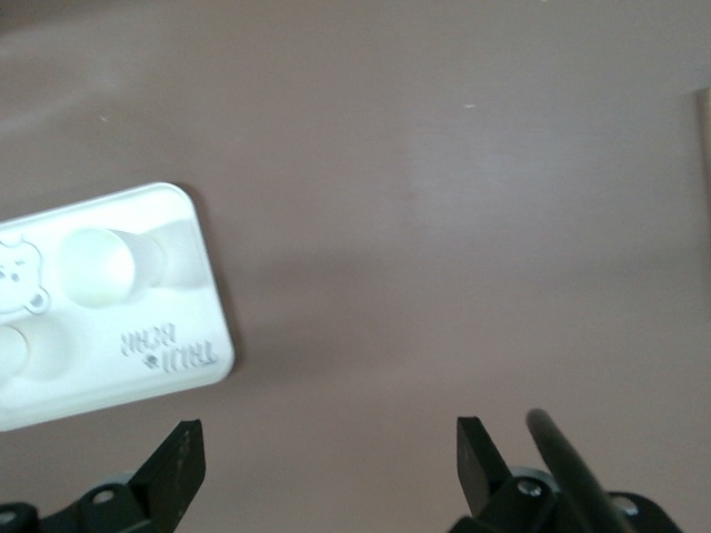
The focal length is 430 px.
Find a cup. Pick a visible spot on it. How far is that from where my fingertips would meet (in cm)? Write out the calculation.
Where the fingertips would meet: at (329, 424), depth: about 16.4 cm
Cup: at (107, 267), depth: about 41.3 cm
Ahead = object depth - fingertip depth = 41.3 - 16.4 = 24.9 cm
Right of the fingertips: about -23.2 cm
Down from the fingertips: about -6.1 cm
Distance = sqrt(ahead^2 + right^2 + down^2) = sqrt(24.9^2 + (-23.2)^2 + (-6.1)^2) = 34.6 cm
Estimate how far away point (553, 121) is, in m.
0.436
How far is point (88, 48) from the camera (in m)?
0.444
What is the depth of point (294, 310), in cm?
46.6
